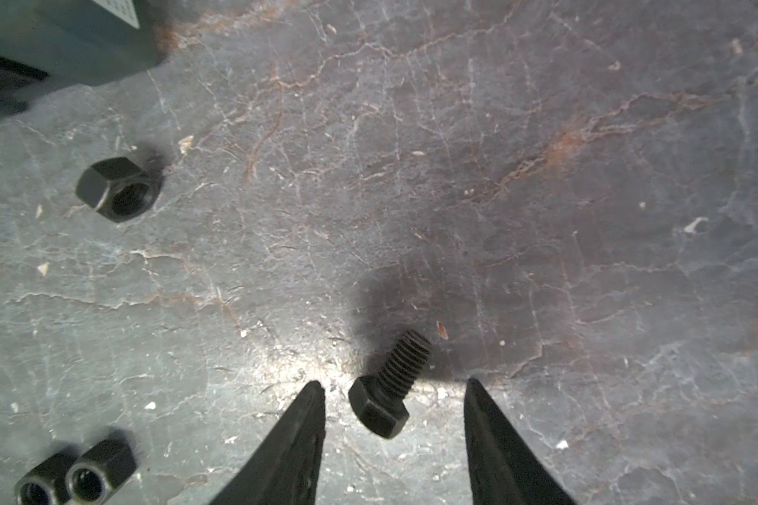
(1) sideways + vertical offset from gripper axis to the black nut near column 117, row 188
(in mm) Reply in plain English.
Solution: 100 mm to the left and 55 mm up in the end effector's frame.
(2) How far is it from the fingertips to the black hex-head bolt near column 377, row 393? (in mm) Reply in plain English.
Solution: The black hex-head bolt near column 377, row 393 is 10 mm away.
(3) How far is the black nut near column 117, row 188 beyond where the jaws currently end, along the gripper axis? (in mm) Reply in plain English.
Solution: The black nut near column 117, row 188: 41 mm.
